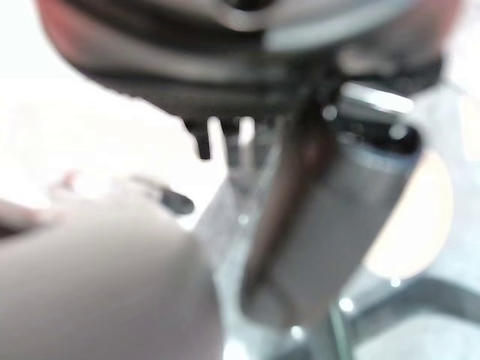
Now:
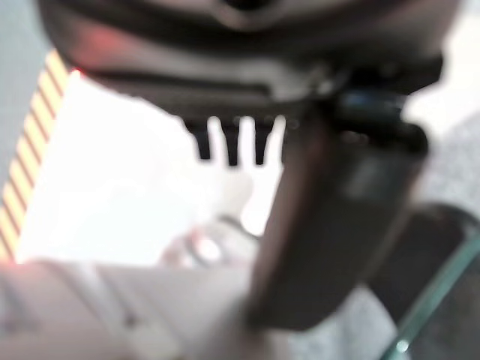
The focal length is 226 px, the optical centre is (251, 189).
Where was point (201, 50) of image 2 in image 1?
on the gripper
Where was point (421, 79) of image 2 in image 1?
on the gripper
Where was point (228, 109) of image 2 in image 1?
on the gripper
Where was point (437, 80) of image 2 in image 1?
on the gripper
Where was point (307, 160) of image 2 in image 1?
on the gripper
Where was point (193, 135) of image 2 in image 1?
on the gripper
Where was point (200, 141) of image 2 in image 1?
on the gripper
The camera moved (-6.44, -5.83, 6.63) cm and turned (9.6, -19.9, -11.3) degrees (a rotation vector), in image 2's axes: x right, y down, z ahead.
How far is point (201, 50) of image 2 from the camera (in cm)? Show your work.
In image 1: it moves with the camera, so can't triangulate
Estimated depth ≈ 4.2 cm
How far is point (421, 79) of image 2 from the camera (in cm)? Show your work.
In image 1: it moves with the camera, so can't triangulate
Estimated depth ≈ 4.9 cm
